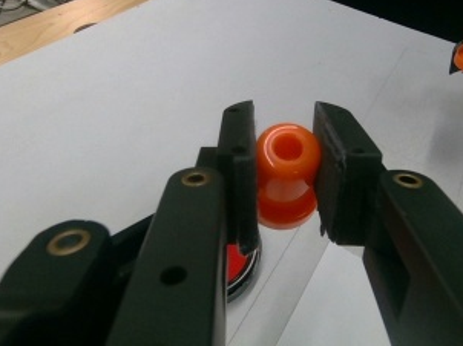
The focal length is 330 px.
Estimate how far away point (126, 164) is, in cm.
23.8
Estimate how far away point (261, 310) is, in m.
0.184
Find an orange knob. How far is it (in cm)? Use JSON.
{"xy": [288, 153], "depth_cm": 10.0}
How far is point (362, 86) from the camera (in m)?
0.338
